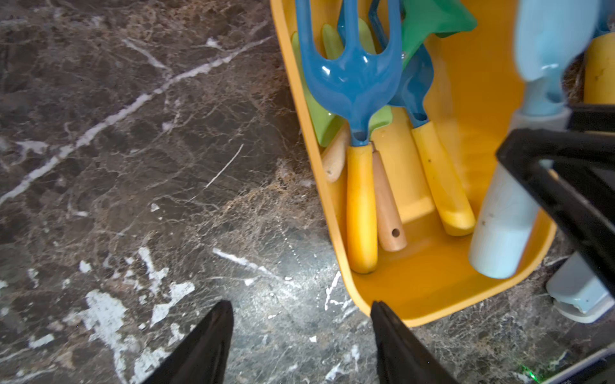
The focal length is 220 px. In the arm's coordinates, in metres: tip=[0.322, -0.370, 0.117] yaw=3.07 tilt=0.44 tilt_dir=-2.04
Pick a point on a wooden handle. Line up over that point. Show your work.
Wooden handle: pixel (391, 235)
Spot straight below the gripper: (280, 243)
Offset right in the image ≈ 0.087 m
Offset up in the image ≈ 0.011 m
Image right, in the arm's axes = (cos(yaw), sin(yaw)) = (cos(3.07), sin(3.07)) = (-0.997, 0.072)
Image up, in the arm's axes = (-sin(yaw), cos(yaw)) = (-0.072, -0.997)
Move = offset right × image right + offset up × image up = 0.087 × (-0.997, 0.072) + 0.011 × (-0.072, -0.997) = (-0.088, -0.005) m
New position = tip + move = (0.322, -0.370) + (-0.088, -0.005) = (0.234, -0.375) m
Length of the move = √((-0.088)² + (-0.005)²) = 0.088 m
Already lined up (within 0.02 m)? 0.088 ≥ 0.02, so no
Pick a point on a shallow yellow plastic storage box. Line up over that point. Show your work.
Shallow yellow plastic storage box: pixel (426, 280)
Spot straight below the gripper: (280, 243)
Offset right in the image ≈ 0.108 m
Offset up in the image ≈ -0.019 m
Image right, in the arm's axes = (cos(yaw), sin(yaw)) = (cos(3.07), sin(3.07)) = (-0.997, 0.072)
Image up, in the arm's axes = (-sin(yaw), cos(yaw)) = (-0.072, -0.997)
Move = offset right × image right + offset up × image up = 0.108 × (-0.997, 0.072) + (-0.019) × (-0.072, -0.997) = (-0.106, 0.027) m
New position = tip + move = (0.322, -0.370) + (-0.106, 0.027) = (0.216, -0.343) m
Length of the move = √((-0.106)² + 0.027²) = 0.109 m
Already lined up (within 0.02 m)? 0.109 ≥ 0.02, so no
